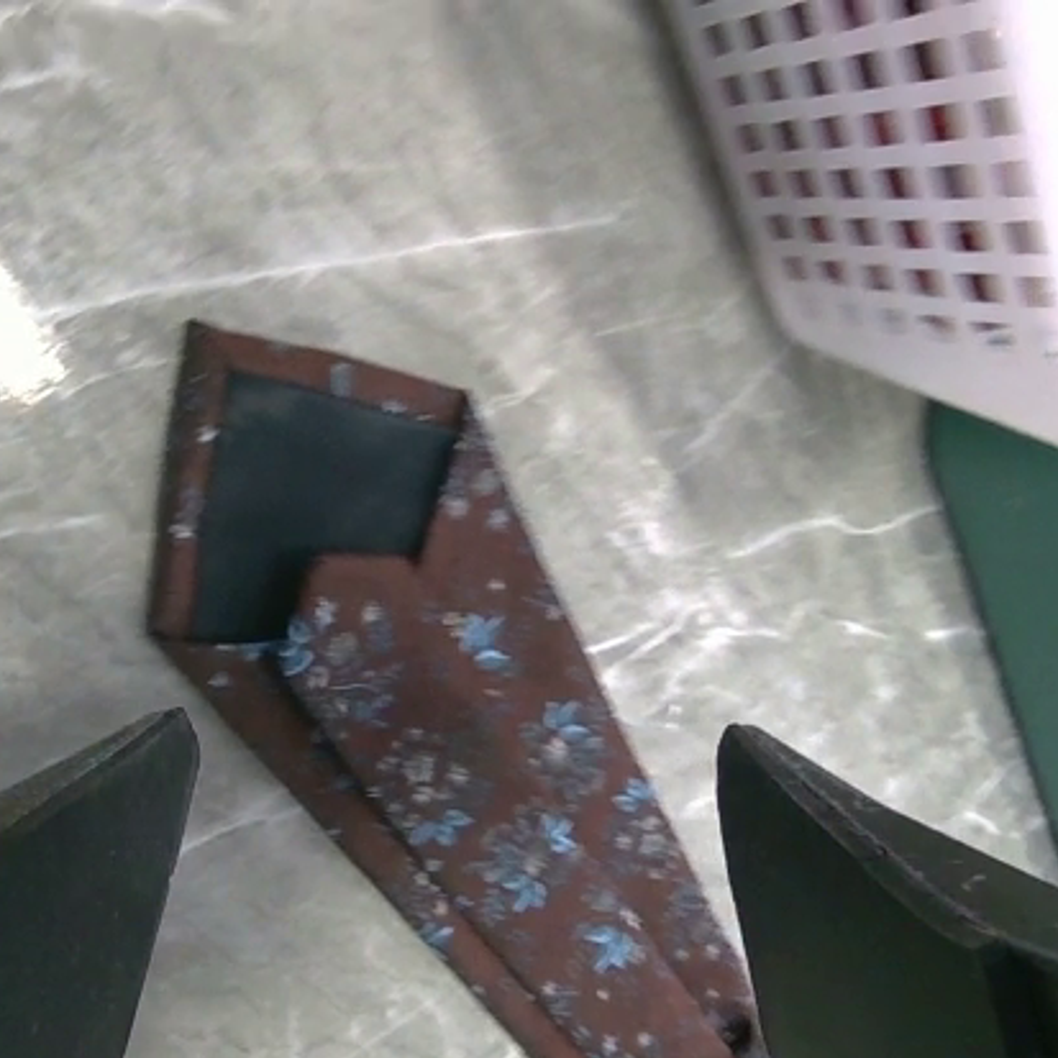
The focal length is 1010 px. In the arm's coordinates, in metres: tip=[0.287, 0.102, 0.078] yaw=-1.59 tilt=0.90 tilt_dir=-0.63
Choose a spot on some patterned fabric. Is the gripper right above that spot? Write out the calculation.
Patterned fabric: pixel (429, 710)
Spot straight below the gripper: (294, 669)
Gap right in the picture ~ 0.031 m
Gap up in the picture ~ -0.013 m
Picture right, in the arm's axes = (cos(yaw), sin(yaw)) = (cos(-1.59), sin(-1.59)) = (-0.019, -1.000)
Picture up, in the arm's axes = (-sin(yaw), cos(yaw)) = (1.000, -0.019)
Move = gap right * picture right + gap up * picture up = 0.031 * (-0.019, -1.000) + (-0.013) * (1.000, -0.019) = (-0.014, -0.031) m
Goal = tip + move = (0.287, 0.102) + (-0.014, -0.031) = (0.273, 0.071) m
Length of the move = sqrt((-0.014)**2 + (-0.031)**2) = 0.034 m
Lined up (within 0.02 m)? 0.034 >= 0.02, so no
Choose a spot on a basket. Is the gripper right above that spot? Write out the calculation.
Basket: pixel (918, 152)
Spot straight below the gripper: (294, 669)
Gap right in the picture ~ 0.088 m
Gap up in the picture ~ 0.094 m
Picture right, in the arm's axes = (cos(yaw), sin(yaw)) = (cos(-1.59), sin(-1.59)) = (-0.019, -1.000)
Picture up, in the arm's axes = (-sin(yaw), cos(yaw)) = (1.000, -0.019)
Move = gap right * picture right + gap up * picture up = 0.088 * (-0.019, -1.000) + 0.094 * (1.000, -0.019) = (0.092, -0.090) m
Goal = tip + move = (0.287, 0.102) + (0.092, -0.090) = (0.379, 0.012) m
Length of the move = sqrt(0.092**2 + (-0.090)**2) = 0.129 m
Lined up (within 0.02 m)? 0.129 >= 0.02, so no
